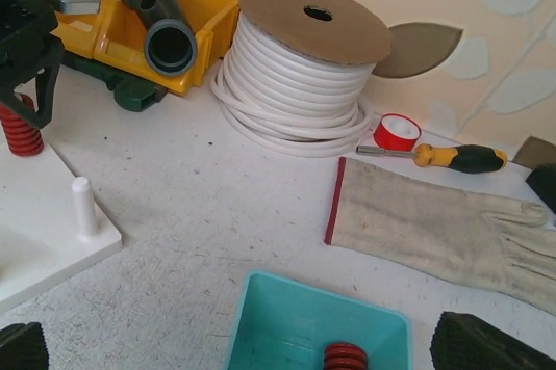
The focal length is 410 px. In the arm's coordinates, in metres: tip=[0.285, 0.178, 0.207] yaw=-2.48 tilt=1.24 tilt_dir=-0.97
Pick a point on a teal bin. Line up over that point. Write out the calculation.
Teal bin: pixel (287, 320)
Going straight down, the gripper lands: below the picture
Offset right in the picture ≈ 0.068 m
Offset up in the picture ≈ 0.095 m
Picture right, in the arm's axes = (cos(yaw), sin(yaw)) = (cos(-2.48), sin(-2.48)) = (-0.789, -0.614)
Picture up, in the arm's axes = (-sin(yaw), cos(yaw)) = (0.614, -0.789)
Move = offset right × picture right + offset up × picture up = 0.068 × (-0.789, -0.614) + 0.095 × (0.614, -0.789) = (0.005, -0.117) m
Target = tip + move = (0.285, 0.178) + (0.005, -0.117) = (0.290, 0.061) m
Length of the move = √(0.005² + (-0.117)²) = 0.117 m
Lined up before moving (within 0.02 m)? 0.117 ≥ 0.02, so no
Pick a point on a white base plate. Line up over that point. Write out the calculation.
White base plate: pixel (13, 200)
Going straight down, the gripper lands: below the picture
Offset right in the picture ≈ -0.157 m
Offset up in the picture ≈ 0.188 m
Picture right, in the arm's axes = (cos(yaw), sin(yaw)) = (cos(-2.48), sin(-2.48)) = (-0.789, -0.614)
Picture up, in the arm's axes = (-sin(yaw), cos(yaw)) = (0.614, -0.789)
Move = offset right × picture right + offset up × picture up = -0.157 × (-0.789, -0.614) + 0.188 × (0.614, -0.789) = (0.239, -0.052) m
Target = tip + move = (0.285, 0.178) + (0.239, -0.052) = (0.524, 0.126) m
Length of the move = √(0.239² + (-0.052)²) = 0.245 m
Lined up before moving (within 0.02 m)? 0.245 ≥ 0.02, so no
